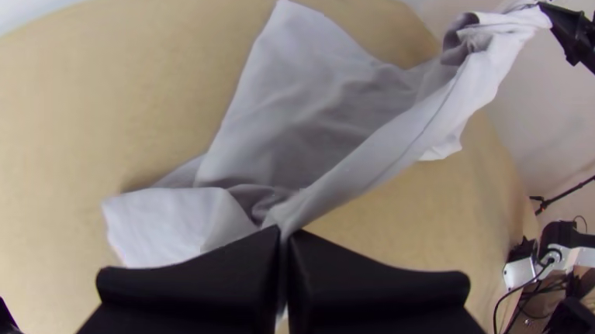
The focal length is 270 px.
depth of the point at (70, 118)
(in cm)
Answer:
About 18.5 centimeters
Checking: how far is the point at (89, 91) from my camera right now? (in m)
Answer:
About 0.202 meters
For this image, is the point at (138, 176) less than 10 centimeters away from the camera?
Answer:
No
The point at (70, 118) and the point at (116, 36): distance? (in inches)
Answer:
About 4.8 inches
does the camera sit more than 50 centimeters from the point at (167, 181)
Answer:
No
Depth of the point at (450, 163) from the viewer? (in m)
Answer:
About 0.380 meters
